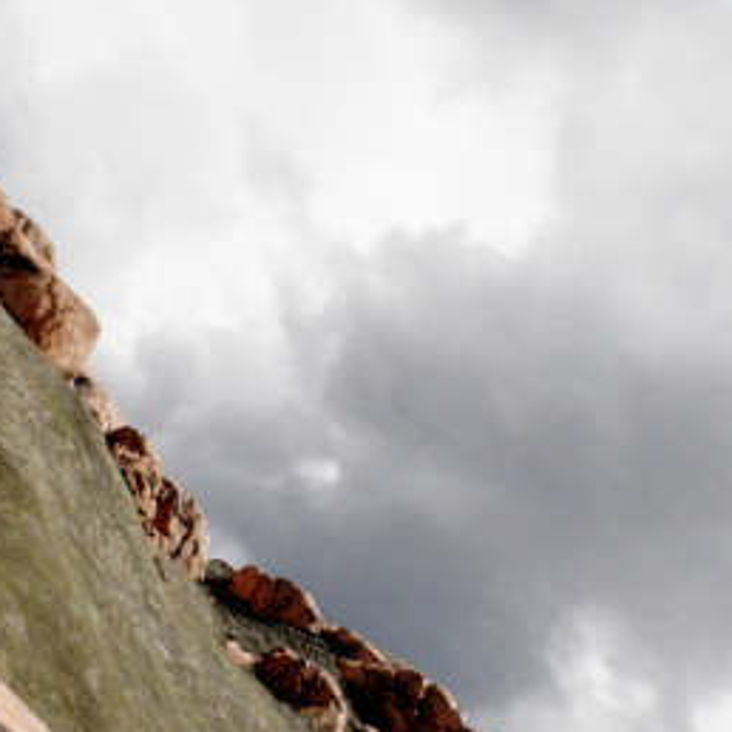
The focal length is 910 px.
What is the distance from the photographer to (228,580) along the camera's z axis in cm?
7228

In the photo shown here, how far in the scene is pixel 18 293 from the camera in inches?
2357

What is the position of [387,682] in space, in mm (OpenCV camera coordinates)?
(1122, 22625, 63181)

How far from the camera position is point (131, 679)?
1145 inches

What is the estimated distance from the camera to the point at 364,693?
201 feet

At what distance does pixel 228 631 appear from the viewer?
2330 inches

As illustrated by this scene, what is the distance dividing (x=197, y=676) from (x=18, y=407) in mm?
15235

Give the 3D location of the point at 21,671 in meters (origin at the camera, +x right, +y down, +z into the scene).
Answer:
(-8.63, 7.60, 21.03)

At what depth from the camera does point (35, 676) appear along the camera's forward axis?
21597 mm

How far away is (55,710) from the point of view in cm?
2113

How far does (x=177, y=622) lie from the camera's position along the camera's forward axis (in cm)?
4683

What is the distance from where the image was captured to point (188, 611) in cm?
5087

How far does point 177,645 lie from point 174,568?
16.2m

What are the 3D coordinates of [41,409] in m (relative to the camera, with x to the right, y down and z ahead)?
(-17.40, 2.44, 46.12)

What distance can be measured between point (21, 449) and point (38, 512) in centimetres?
570
